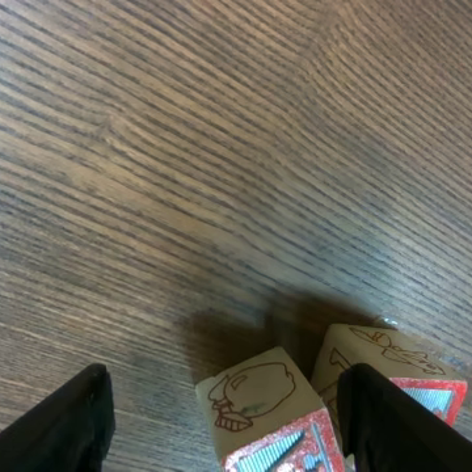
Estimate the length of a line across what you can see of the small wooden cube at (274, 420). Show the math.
Physical size ≈ 2.9 cm
Opposite edges: (214, 441), (323, 404)
Size in the image = √((323 - 214)² + (441 - 404)²) = 115 px
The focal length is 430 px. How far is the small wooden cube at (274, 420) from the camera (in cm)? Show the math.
Distance = focal length × physical size / size in the image = 430 × 2.9 / 115 = 10.8 cm
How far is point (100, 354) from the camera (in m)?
0.119
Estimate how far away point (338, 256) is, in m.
0.132
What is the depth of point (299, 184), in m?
0.122
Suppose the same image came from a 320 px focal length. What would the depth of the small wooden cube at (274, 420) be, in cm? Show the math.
Distance = focal length × physical size / size in the image = 320 × 2.9 / 115 = 8.1 cm
